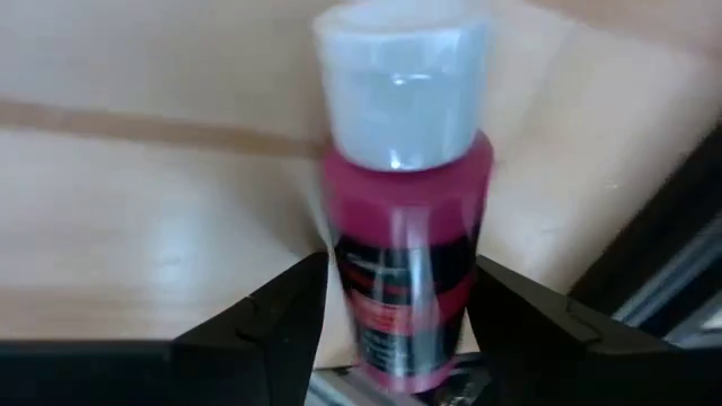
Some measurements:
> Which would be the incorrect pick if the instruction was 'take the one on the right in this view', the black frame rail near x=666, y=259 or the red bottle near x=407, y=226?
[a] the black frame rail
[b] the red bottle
b
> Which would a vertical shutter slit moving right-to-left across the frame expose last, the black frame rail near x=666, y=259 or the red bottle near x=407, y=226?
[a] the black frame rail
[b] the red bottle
b
